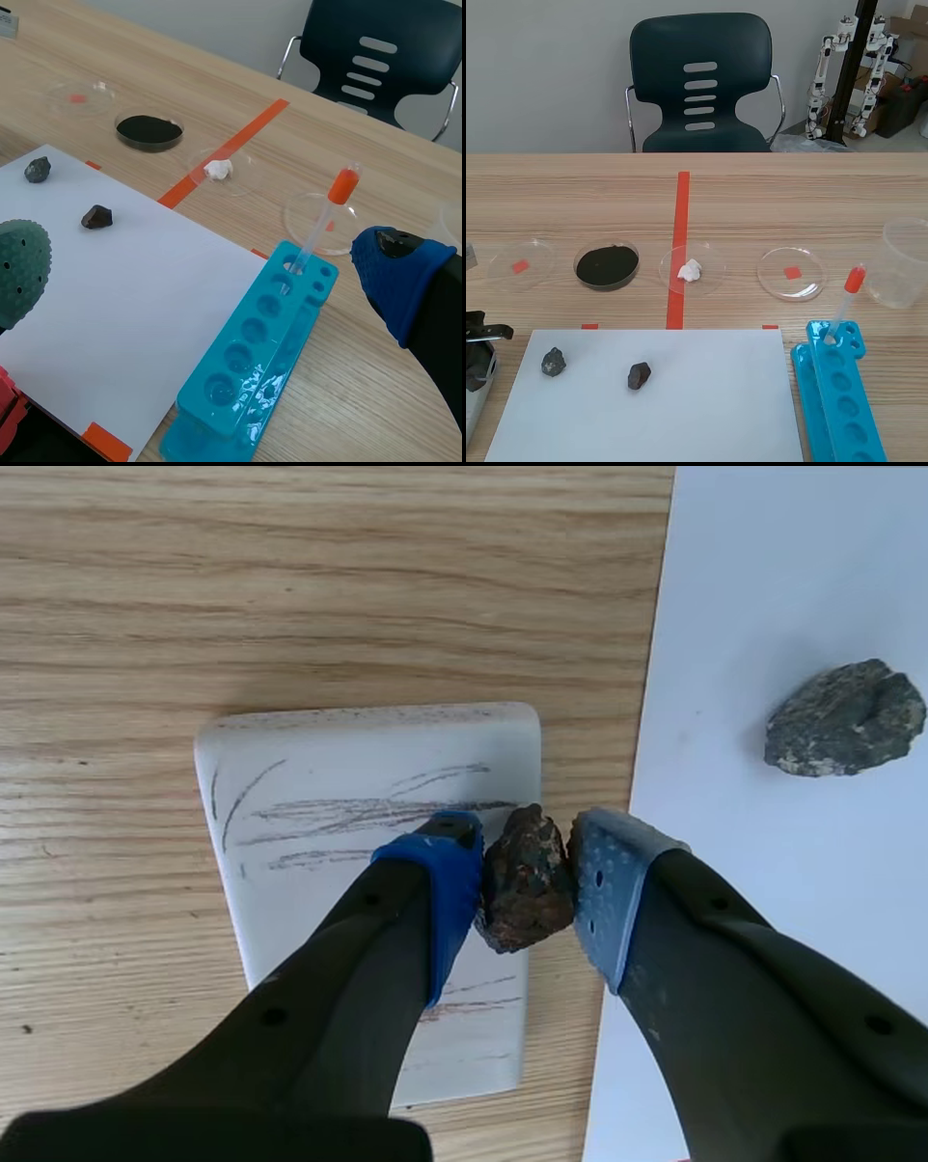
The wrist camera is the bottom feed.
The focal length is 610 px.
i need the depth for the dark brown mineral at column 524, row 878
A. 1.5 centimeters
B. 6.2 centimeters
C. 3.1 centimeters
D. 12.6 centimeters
D
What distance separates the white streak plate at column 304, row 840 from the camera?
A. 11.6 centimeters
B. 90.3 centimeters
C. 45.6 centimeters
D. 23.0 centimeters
A
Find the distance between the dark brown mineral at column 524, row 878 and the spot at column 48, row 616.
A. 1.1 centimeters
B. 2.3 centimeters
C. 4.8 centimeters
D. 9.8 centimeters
D
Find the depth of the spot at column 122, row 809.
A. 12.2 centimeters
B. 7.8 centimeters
A
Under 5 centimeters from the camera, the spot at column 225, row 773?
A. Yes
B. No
B
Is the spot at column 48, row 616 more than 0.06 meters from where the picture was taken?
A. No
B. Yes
B
